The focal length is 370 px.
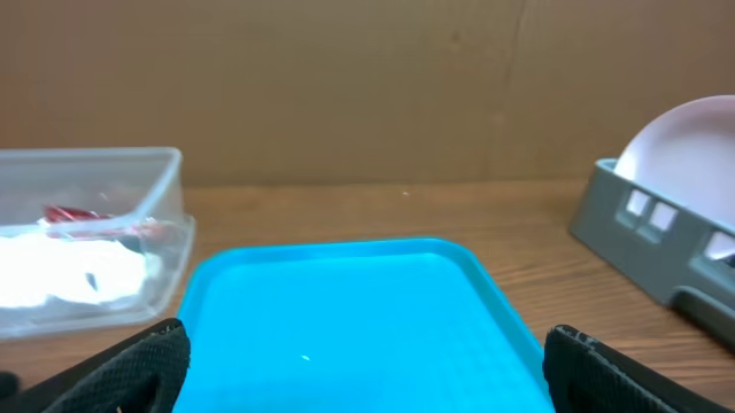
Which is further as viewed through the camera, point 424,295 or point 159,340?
point 424,295

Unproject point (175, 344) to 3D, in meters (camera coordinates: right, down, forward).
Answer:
(-0.047, 0.033, 0.089)

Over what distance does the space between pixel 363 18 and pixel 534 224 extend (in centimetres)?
37.4

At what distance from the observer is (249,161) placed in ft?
1.92

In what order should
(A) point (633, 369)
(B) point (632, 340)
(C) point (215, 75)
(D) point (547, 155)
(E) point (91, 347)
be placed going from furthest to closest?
(D) point (547, 155), (C) point (215, 75), (B) point (632, 340), (E) point (91, 347), (A) point (633, 369)

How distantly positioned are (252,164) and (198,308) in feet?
0.97

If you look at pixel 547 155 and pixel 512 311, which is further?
pixel 547 155

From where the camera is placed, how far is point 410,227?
19.83 inches

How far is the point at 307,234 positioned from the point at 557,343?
403 mm

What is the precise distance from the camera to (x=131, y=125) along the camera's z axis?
53.2 centimetres

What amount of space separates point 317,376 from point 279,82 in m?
0.41

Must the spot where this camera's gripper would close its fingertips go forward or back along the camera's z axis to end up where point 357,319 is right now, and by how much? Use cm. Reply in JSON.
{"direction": "forward", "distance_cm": 25.0}

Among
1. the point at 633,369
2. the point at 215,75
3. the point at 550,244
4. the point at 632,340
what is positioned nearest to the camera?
the point at 633,369

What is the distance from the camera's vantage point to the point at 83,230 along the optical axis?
28.3 cm

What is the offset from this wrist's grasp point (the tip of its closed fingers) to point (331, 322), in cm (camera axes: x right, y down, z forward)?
(-3.3, 7.1, 24.4)

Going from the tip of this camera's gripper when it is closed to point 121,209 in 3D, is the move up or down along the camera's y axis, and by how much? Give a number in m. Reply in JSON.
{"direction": "up", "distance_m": 0.032}

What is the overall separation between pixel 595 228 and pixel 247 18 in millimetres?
527

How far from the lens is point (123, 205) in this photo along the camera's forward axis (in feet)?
1.44

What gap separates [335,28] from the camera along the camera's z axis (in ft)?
1.69

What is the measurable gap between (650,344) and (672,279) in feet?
0.28

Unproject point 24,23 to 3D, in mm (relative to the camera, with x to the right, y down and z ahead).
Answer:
(-429, -230, 461)

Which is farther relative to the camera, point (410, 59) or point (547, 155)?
point (547, 155)

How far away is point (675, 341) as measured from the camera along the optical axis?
1.118ft

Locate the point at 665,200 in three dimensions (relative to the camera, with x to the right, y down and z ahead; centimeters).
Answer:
(30.8, -0.8, 38.3)

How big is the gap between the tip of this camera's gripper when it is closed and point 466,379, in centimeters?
23.5

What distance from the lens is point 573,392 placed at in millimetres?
83

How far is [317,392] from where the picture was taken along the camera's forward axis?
276 mm
